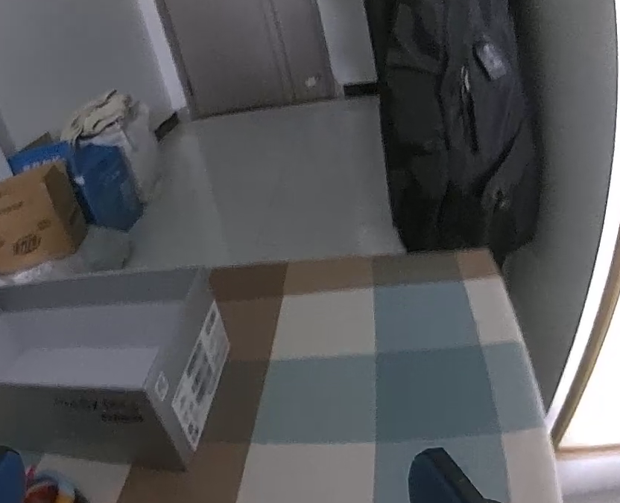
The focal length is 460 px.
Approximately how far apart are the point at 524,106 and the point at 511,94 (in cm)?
2.2

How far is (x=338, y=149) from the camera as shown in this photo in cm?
176.1

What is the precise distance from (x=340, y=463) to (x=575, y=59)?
1.124ft

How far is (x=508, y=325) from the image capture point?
0.259 metres

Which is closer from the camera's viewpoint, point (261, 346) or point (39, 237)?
point (261, 346)

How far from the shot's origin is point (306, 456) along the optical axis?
205 millimetres

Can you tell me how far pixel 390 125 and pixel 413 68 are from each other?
9.3cm

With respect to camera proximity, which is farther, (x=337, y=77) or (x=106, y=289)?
(x=337, y=77)

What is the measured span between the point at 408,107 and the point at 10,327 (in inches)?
16.13

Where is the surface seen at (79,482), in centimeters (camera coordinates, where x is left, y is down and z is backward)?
(12.1, 12.3, -20.0)

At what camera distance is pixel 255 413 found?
0.234 metres

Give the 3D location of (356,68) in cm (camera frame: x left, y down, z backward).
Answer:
(-28.0, -98.0, -233.2)

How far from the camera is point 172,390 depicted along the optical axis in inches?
7.78

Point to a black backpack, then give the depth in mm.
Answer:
(454,68), 384 mm

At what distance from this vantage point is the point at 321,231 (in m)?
1.244

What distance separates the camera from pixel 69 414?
0.190 meters

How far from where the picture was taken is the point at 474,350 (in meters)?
0.248

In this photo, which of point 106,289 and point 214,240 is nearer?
point 106,289
